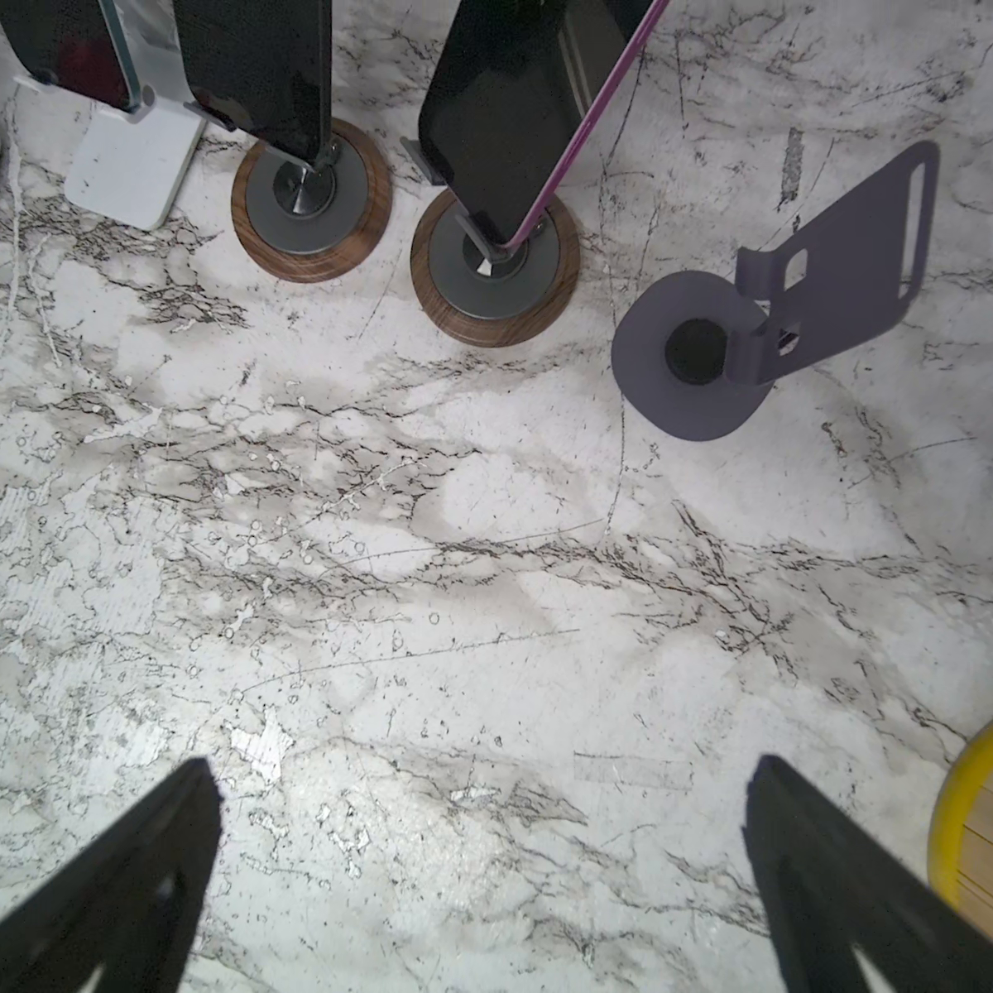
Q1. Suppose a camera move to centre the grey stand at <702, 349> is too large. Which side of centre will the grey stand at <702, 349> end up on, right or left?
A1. Left

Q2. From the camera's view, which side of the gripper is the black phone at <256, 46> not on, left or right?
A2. Right

